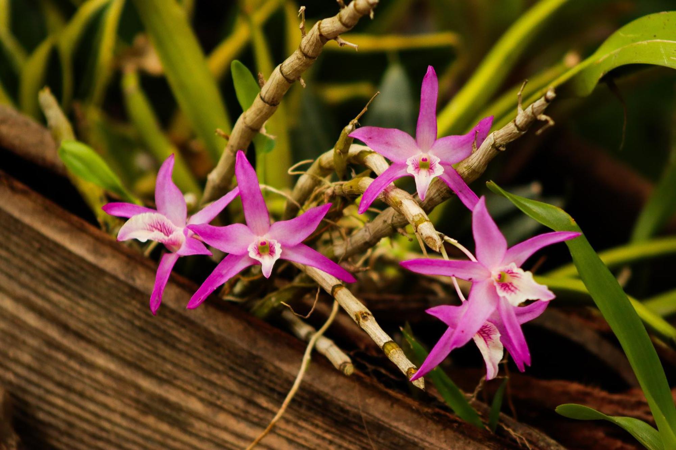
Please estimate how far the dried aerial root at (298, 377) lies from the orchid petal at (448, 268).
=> About 0.07 meters.
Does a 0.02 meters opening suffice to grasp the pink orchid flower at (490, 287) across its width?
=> Nope.
